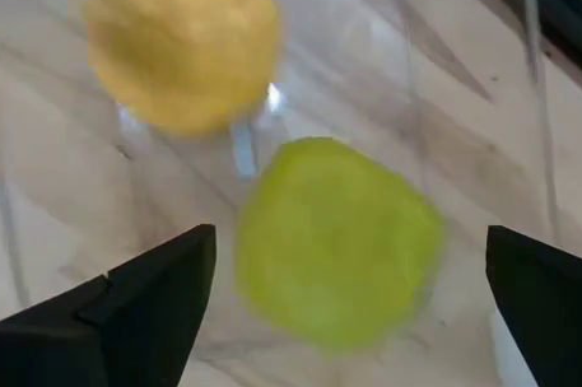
> Is 4.7 cm more than the distance from the fingertips to the yellow fruit at pixel [180, 12]?
Nope
